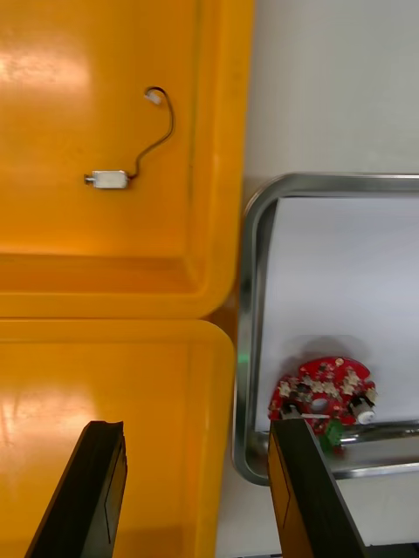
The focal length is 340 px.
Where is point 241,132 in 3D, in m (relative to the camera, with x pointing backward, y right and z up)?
(-0.174, 0.020, 0.070)

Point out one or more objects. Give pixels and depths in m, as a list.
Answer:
- yellow bin (131, 366): 0.275 m

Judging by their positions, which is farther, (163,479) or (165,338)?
(163,479)

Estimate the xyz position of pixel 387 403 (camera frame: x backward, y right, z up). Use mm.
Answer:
(-317, 174, -124)

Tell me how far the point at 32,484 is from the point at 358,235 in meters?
0.34

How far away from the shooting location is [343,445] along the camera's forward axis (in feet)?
1.03

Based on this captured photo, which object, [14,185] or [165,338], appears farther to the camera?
[14,185]

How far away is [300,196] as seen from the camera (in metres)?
0.25

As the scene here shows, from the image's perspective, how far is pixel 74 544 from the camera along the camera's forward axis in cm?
6.9

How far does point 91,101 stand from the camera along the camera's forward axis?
0.721 feet

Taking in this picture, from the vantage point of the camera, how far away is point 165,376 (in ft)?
0.92

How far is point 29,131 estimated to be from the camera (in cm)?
22.0

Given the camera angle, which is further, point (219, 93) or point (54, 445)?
point (54, 445)

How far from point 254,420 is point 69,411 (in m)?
0.16

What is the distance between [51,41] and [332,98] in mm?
187

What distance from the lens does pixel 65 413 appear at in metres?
0.28

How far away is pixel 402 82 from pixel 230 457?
0.33m

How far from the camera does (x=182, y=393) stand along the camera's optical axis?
0.942 feet
